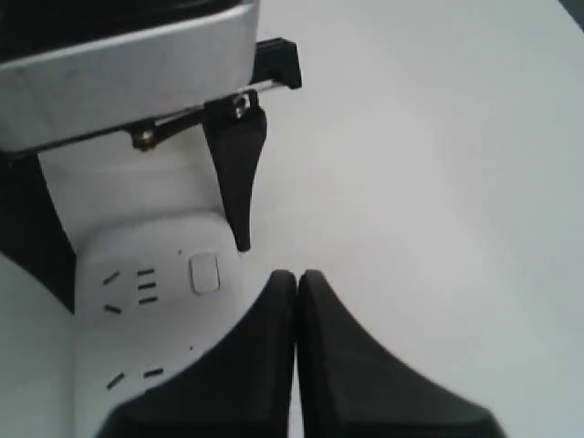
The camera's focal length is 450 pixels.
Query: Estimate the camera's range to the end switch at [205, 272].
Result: about 20.6 cm
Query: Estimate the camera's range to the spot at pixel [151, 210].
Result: about 25.1 cm
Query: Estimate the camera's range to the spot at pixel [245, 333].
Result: about 8.2 cm
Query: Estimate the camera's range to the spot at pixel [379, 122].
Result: about 29.4 cm
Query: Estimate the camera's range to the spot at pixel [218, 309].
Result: about 19.9 cm
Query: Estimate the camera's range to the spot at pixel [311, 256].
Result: about 24.8 cm
